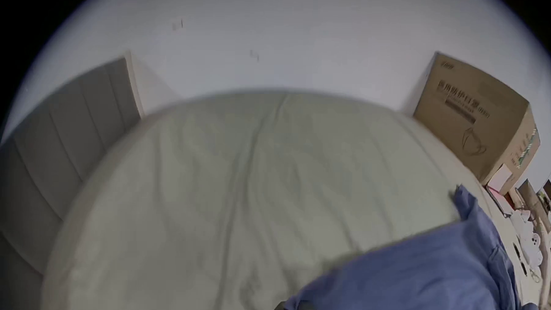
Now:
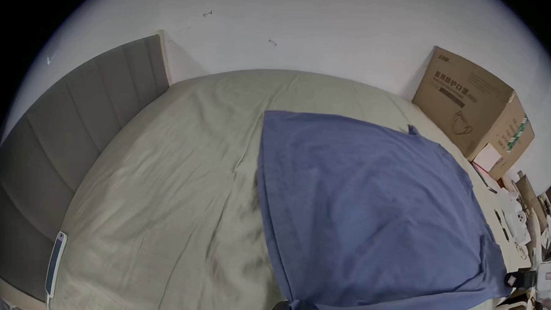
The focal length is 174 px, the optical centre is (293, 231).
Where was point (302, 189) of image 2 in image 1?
out of view
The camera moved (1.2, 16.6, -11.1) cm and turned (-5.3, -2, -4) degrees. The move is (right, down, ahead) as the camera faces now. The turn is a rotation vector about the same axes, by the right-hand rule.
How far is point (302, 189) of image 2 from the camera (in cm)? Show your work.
Match in image 1: out of view, so can't triangulate
Depth ≈ 24.7 cm
